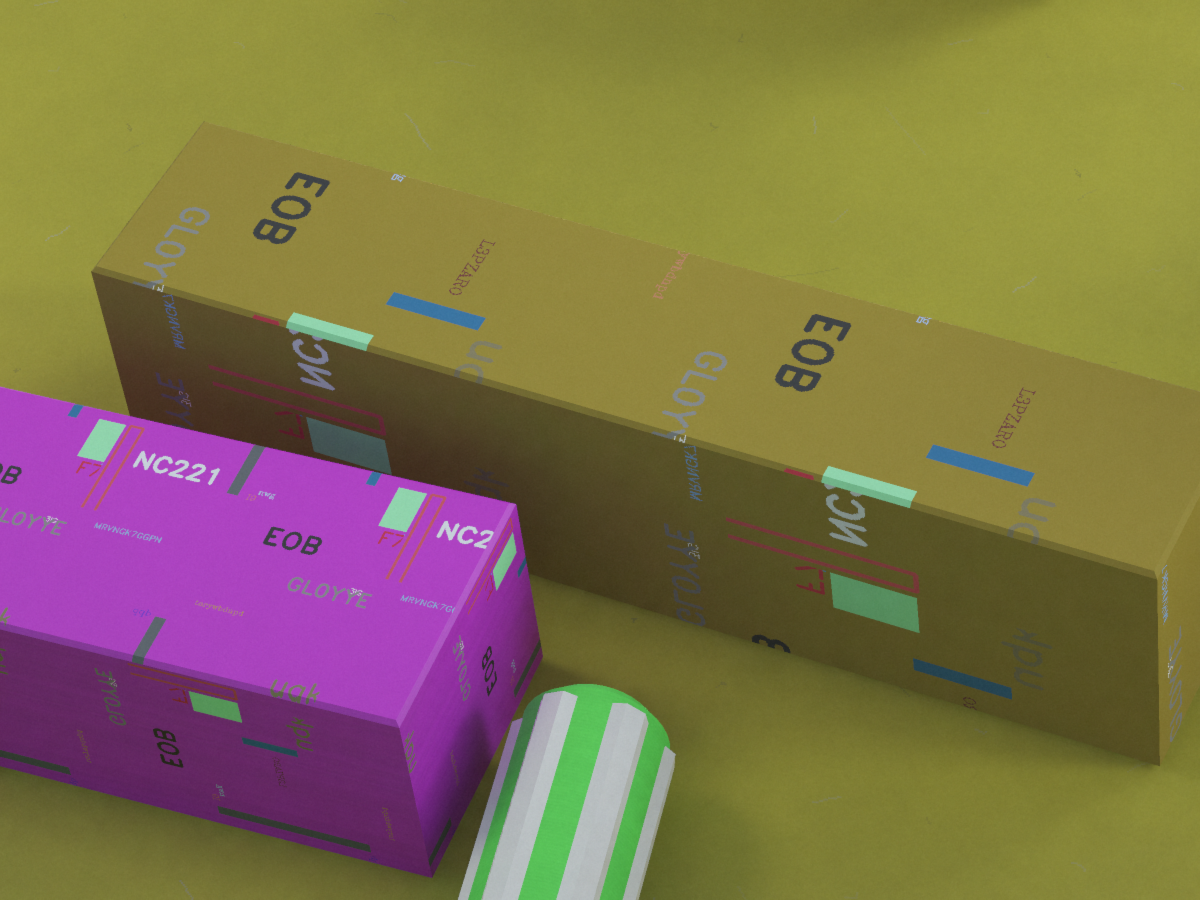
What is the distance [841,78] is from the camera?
2.653ft

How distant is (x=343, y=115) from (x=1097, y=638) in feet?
0.69

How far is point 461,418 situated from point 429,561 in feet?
0.11

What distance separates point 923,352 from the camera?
694mm

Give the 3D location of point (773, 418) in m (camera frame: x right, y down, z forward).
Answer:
(0.027, -0.005, 0.688)

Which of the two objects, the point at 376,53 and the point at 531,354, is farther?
the point at 376,53

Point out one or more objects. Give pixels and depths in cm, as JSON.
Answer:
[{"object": "box", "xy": [689, 430], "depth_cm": 68.8}]

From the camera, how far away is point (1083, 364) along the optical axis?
0.69 m

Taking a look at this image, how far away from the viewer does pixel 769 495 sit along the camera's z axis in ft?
2.26

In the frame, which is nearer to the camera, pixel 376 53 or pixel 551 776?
pixel 551 776

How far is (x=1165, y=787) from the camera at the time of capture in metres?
0.69

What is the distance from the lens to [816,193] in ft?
2.59

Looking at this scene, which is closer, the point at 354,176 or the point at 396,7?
the point at 354,176

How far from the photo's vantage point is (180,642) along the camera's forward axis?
0.68 m

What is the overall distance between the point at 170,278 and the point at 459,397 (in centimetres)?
5.5

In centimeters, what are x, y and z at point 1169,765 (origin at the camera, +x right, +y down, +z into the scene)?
(9.1, 5.0, 69.3)

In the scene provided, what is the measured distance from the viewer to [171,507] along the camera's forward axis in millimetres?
699

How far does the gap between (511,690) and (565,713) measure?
0.03 meters
